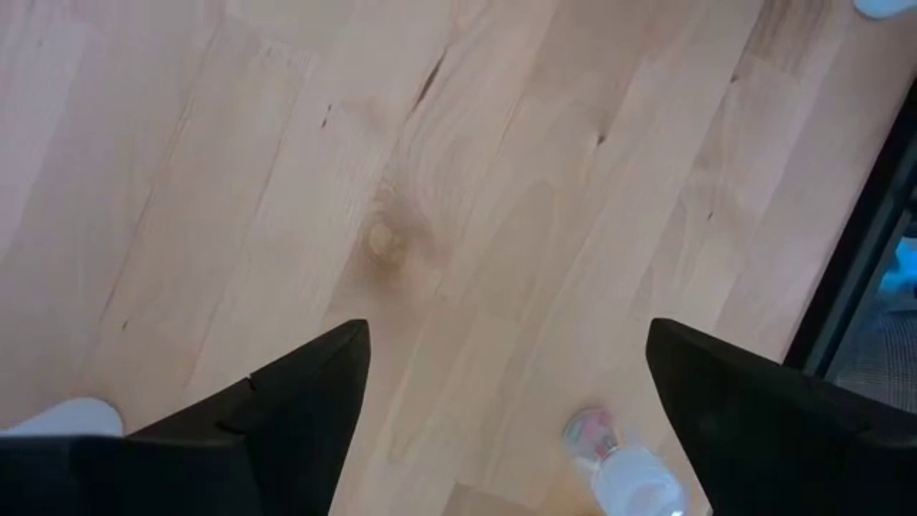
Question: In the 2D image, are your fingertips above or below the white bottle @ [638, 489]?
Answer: above

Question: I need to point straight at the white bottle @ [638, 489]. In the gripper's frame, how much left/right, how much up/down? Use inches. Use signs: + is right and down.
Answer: (2.4, 3.6)

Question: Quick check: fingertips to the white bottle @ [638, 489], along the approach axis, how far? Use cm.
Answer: 4.6

